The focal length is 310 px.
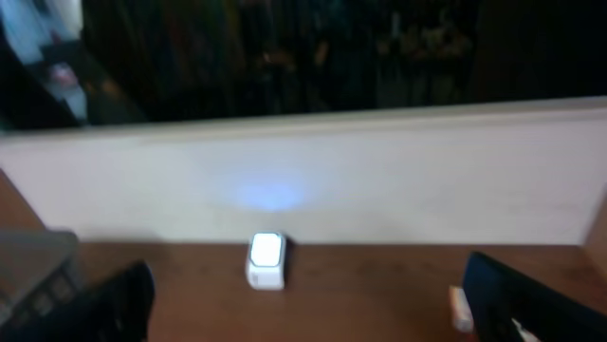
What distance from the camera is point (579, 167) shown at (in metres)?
0.676

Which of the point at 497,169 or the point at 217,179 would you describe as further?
the point at 217,179

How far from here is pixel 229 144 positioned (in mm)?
766

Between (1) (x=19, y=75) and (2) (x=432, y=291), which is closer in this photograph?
(2) (x=432, y=291)

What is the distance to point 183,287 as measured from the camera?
82.9 cm

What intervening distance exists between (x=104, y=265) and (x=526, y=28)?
1.232m

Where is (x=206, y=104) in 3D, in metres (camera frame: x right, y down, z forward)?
(-0.236, -0.163, 0.766)

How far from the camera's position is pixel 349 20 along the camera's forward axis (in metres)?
0.618

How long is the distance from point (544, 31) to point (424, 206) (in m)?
0.440

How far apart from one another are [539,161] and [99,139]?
42.37 inches

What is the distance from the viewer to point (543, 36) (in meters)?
0.583

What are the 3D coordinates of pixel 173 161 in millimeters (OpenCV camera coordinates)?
(-339, -23, 816)

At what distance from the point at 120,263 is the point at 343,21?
3.022 feet

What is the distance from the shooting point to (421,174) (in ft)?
2.432

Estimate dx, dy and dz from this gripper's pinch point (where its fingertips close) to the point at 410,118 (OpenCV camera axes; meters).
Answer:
(0.241, -0.148, 0.583)

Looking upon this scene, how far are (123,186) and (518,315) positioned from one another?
0.993m

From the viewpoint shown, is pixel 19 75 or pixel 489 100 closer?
pixel 489 100

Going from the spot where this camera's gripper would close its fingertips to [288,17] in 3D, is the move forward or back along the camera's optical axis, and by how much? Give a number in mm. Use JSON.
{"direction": "forward", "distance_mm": 535}

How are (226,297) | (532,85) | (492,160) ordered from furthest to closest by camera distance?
(226,297) → (492,160) → (532,85)

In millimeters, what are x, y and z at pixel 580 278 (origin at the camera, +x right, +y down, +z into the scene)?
(649, 253, 708)

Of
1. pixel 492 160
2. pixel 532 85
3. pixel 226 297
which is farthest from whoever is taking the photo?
pixel 226 297

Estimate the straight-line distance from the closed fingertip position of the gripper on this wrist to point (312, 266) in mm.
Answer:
773

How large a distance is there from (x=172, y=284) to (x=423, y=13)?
0.892m

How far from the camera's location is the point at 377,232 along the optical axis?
856 mm

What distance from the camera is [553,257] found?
0.768m

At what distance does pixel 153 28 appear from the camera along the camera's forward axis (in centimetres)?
67.8

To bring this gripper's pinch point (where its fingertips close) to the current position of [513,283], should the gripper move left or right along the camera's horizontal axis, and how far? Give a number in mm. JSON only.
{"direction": "right", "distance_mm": 50}
